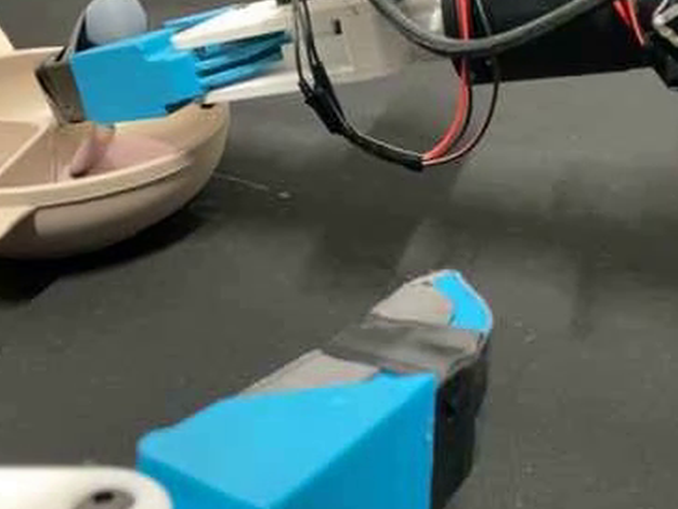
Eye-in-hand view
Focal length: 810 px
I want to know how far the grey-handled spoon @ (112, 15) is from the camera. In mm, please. 351 millimeters from the camera.
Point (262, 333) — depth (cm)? Close to 32.8 centimeters.
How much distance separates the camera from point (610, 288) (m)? Maybe 0.345 meters.
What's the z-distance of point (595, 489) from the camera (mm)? 267 millimeters.
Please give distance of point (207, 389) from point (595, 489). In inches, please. Approximately 5.5 inches.
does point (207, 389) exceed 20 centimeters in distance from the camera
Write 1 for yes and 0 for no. 1
